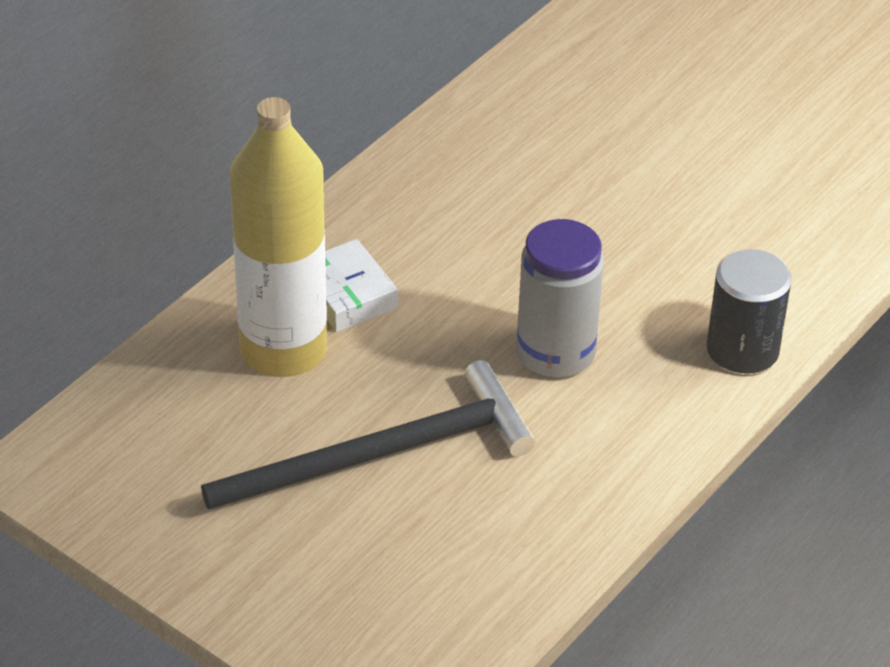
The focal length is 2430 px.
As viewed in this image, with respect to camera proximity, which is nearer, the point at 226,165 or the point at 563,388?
the point at 563,388

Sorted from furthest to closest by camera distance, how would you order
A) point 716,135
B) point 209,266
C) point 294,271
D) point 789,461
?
point 209,266 > point 789,461 > point 716,135 > point 294,271

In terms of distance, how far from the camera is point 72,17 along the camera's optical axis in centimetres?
402.5

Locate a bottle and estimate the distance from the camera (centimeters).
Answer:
(279, 247), 229.4 centimeters

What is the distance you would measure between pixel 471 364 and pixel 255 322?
216mm

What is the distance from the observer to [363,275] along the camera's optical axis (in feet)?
8.148

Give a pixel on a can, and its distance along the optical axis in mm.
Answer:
(748, 311), 2366 mm

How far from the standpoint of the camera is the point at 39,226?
3.667 metres

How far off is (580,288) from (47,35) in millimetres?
1885

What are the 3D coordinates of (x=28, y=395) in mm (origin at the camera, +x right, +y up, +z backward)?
(-585, -87, -3420)

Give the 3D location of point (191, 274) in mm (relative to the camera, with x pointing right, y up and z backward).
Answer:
(-375, 88, -3600)

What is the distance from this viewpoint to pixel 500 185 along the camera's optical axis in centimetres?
262.7

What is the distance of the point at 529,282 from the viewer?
7.702 feet

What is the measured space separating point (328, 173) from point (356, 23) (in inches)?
14.78

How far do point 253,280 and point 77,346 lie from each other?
47.52 inches

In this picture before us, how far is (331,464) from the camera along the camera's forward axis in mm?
2314

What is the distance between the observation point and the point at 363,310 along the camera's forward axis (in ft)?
8.086

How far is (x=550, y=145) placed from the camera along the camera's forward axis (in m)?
2.675

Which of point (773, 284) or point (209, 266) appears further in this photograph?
point (209, 266)
